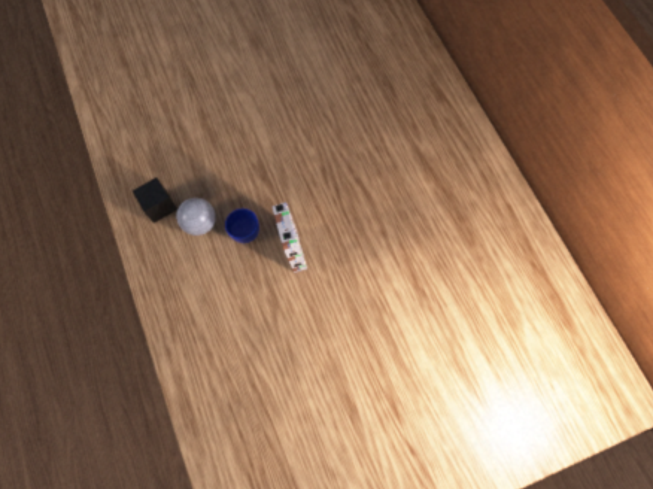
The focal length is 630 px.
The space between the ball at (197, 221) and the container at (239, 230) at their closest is 20 mm.
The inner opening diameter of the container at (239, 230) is 55 mm.
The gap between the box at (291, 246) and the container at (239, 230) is 43 mm.
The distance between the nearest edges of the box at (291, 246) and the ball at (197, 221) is 121 mm.
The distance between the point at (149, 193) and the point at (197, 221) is 112 mm.
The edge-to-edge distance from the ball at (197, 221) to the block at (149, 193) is 23 mm.
